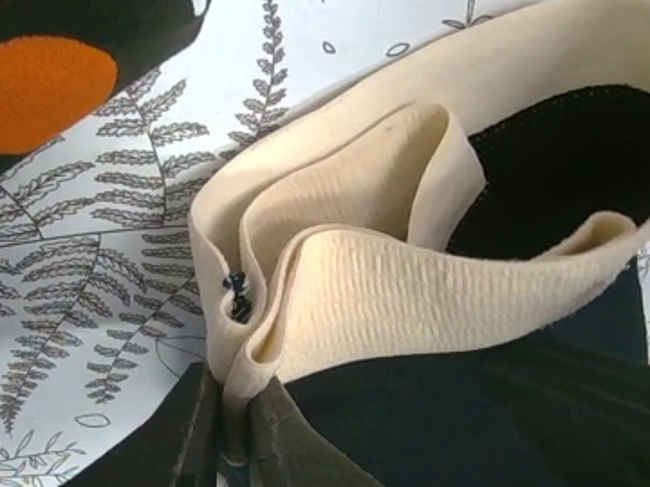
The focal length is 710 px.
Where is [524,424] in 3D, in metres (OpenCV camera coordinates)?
(0.044, 0.041, 0.161)

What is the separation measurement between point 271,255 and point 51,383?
6.0 cm

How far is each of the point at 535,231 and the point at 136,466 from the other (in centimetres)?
12.6

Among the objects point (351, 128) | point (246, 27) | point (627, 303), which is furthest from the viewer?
point (627, 303)

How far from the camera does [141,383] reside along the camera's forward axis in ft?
0.550

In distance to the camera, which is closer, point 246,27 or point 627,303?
point 246,27

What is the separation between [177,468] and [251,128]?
76 mm

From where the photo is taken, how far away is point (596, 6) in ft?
0.509

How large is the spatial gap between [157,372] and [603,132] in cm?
11.8

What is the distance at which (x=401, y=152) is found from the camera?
0.512ft

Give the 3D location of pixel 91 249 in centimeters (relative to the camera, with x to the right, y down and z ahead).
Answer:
(-4.8, 0.1, 14.1)

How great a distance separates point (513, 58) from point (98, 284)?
100 millimetres

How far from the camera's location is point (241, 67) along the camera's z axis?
0.441ft

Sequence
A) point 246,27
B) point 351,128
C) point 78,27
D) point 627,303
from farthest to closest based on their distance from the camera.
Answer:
1. point 627,303
2. point 351,128
3. point 246,27
4. point 78,27

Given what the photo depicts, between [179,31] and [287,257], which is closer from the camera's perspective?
[179,31]

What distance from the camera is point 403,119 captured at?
15.4 cm

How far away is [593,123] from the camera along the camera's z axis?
17.2 centimetres

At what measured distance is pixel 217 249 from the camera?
13.3 centimetres

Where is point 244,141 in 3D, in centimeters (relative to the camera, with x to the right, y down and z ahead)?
(-1.6, -2.0, 14.4)

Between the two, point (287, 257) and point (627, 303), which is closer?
point (287, 257)

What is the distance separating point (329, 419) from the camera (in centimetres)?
17.7

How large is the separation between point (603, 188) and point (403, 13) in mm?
69

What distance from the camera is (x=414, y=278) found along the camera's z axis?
0.475ft
